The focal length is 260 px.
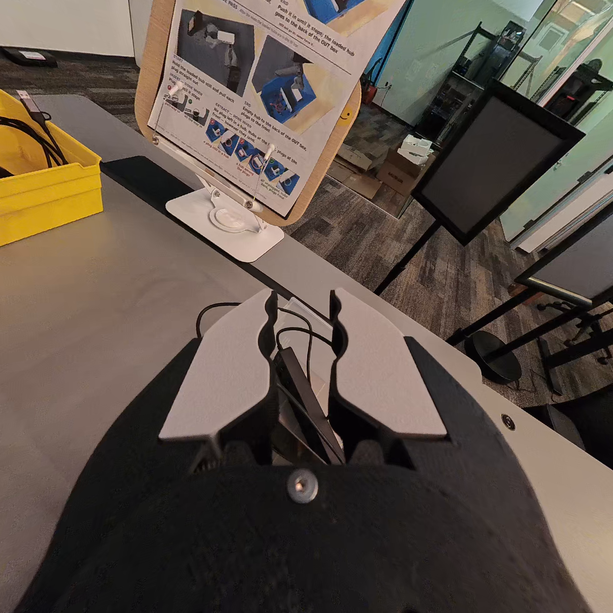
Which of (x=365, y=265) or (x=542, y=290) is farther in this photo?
(x=365, y=265)

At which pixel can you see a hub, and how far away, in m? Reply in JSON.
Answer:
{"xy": [298, 382], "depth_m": 0.362}

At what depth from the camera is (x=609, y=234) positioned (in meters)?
0.520

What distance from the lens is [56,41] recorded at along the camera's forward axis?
2.118 meters

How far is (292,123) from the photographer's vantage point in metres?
0.371

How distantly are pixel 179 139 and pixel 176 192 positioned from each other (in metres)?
0.179

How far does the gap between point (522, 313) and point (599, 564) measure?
2.505 metres

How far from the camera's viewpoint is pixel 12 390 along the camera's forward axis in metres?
0.284

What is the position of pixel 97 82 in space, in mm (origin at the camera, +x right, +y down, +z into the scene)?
(-1777, -1904, 2190)

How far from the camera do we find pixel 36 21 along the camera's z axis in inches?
77.49

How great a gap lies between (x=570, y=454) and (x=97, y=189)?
1093 mm

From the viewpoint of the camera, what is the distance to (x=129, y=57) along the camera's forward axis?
263.4cm

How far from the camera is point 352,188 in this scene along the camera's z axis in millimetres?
2736

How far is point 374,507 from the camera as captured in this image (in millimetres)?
47

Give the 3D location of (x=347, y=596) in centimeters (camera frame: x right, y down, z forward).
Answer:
(0.6, 4.3, 3.8)

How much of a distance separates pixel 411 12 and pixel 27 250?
24.355 ft

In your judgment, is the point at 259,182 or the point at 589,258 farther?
the point at 589,258

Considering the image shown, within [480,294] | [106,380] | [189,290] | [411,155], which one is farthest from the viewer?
[411,155]
